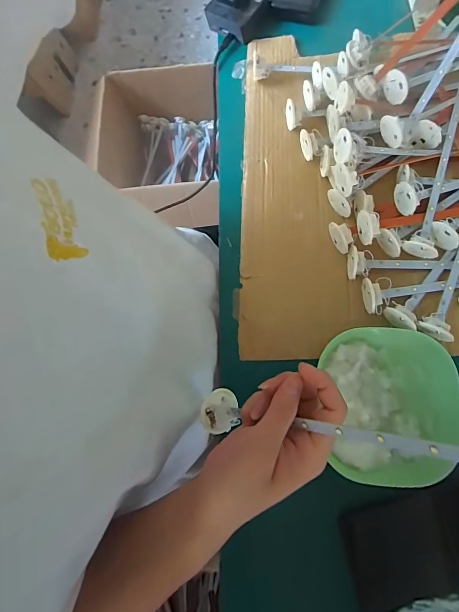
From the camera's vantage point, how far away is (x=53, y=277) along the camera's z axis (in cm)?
23.1

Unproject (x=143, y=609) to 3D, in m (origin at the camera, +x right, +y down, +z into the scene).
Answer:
(-0.056, 0.225, 0.333)

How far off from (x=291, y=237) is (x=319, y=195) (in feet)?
0.216

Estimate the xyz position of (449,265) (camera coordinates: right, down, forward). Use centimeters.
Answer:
(25.7, -4.9, 35.7)

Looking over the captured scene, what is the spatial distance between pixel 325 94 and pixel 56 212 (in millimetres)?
371

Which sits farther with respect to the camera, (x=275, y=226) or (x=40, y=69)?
(x=40, y=69)

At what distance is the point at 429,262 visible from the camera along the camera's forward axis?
1.185 feet

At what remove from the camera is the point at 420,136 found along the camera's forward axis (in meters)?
0.362

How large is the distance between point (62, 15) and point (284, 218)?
28.3 centimetres

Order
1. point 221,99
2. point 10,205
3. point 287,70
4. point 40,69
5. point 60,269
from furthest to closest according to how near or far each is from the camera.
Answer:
1. point 40,69
2. point 221,99
3. point 287,70
4. point 60,269
5. point 10,205

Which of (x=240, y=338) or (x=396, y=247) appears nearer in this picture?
(x=396, y=247)

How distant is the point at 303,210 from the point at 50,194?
10.90 inches

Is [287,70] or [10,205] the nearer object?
[10,205]

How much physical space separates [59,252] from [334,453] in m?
0.304

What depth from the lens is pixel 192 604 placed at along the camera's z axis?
1044mm

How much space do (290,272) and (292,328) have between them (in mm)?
66

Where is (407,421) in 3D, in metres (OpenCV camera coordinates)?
(0.190, 0.116, 0.356)

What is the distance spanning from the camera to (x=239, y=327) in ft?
1.363

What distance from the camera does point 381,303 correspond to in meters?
0.353

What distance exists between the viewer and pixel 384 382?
363 millimetres

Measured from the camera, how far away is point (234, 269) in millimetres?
428

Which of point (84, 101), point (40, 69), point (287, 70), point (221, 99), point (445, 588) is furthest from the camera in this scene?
point (84, 101)

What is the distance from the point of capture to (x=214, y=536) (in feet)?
0.914
